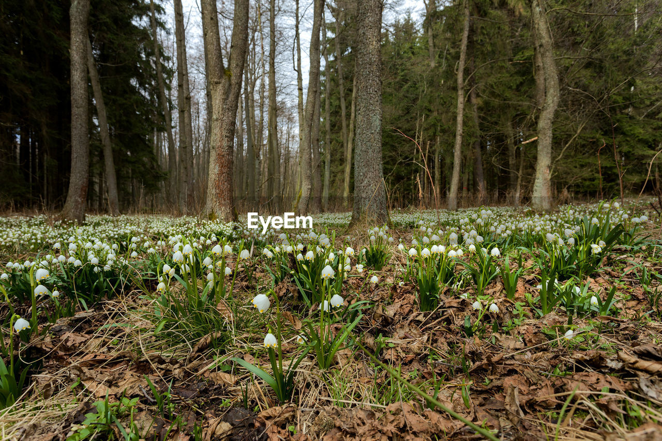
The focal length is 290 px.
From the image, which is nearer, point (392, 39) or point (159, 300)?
point (159, 300)

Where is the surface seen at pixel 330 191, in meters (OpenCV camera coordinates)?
(-0.06, -2.21, 21.92)

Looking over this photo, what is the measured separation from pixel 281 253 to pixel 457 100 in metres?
12.8

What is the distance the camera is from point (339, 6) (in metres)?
15.6

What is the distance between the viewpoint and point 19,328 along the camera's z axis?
1.76m

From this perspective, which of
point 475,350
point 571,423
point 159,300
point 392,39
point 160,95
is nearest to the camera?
point 571,423

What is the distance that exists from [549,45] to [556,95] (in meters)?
1.54

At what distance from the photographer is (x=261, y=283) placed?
302 cm

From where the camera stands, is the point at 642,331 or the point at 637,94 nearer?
the point at 642,331

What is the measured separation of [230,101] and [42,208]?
1029 centimetres

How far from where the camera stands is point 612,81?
11.4 m

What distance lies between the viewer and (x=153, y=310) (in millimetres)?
2441

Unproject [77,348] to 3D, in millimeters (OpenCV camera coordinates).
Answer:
(-1795, 910, 2070)

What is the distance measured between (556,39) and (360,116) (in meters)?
13.0

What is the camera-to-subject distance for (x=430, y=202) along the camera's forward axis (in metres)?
14.2

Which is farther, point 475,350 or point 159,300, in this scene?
point 159,300

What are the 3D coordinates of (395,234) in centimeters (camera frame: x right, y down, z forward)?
(120, 26, 540)

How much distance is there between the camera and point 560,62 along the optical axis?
1309cm

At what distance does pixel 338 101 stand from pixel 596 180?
1637 centimetres

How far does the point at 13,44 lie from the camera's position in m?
11.5

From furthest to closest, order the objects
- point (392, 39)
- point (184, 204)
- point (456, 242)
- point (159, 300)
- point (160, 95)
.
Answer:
point (392, 39) → point (160, 95) → point (184, 204) → point (456, 242) → point (159, 300)

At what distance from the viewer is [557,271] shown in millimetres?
2740

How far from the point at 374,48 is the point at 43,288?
6182 mm
